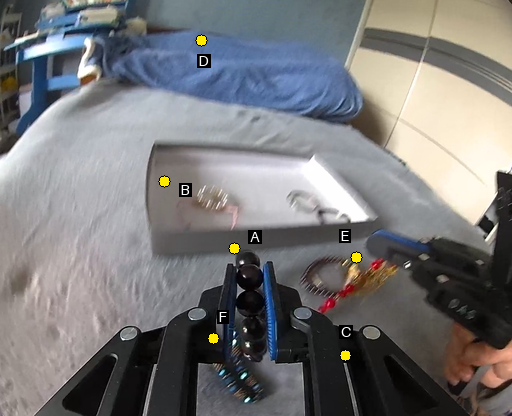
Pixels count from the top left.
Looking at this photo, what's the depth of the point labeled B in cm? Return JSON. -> {"value_cm": 28.7}
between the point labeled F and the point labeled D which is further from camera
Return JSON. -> {"value": "point labeled D"}
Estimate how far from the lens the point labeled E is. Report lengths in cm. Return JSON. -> {"value_cm": 26.8}
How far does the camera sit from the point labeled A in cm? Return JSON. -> {"value_cm": 21.7}
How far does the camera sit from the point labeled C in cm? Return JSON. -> {"value_cm": 6.3}
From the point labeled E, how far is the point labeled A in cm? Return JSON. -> {"value_cm": 16.2}
